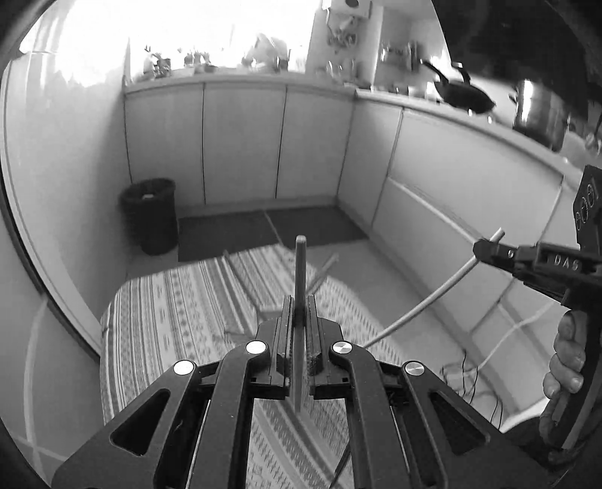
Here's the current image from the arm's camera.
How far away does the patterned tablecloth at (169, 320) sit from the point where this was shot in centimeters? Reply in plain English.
42.5 centimetres from the camera.
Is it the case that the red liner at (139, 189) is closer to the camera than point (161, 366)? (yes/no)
No
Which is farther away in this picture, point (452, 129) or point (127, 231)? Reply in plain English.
It would be point (127, 231).
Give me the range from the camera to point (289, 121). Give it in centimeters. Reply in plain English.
Approximately 107.8 centimetres.
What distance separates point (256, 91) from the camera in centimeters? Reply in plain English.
Roughly 92.1 centimetres from the viewpoint.
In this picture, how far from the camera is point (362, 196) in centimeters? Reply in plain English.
Somewhere near 123.5 centimetres.
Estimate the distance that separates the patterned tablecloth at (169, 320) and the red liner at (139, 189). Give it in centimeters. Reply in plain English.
~80.4 centimetres
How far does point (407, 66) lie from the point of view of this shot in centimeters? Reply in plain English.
Roughly 112.9 centimetres.
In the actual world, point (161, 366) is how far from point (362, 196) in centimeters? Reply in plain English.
It's about 119.2 centimetres.
